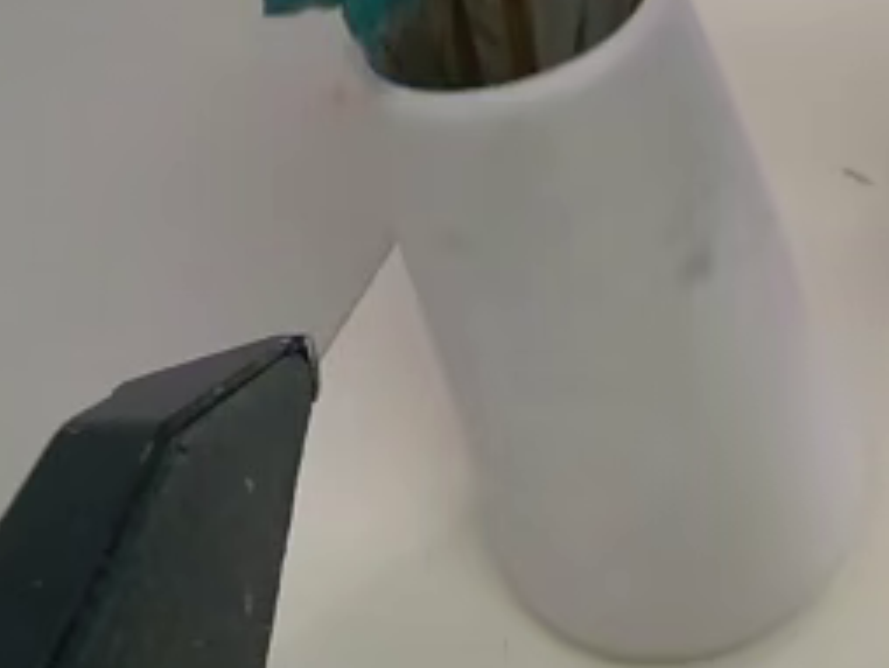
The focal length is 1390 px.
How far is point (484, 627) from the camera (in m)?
0.317
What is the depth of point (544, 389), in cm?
24.3
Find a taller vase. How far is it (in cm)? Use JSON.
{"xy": [621, 340], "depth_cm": 23.5}
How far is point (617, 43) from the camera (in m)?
0.210
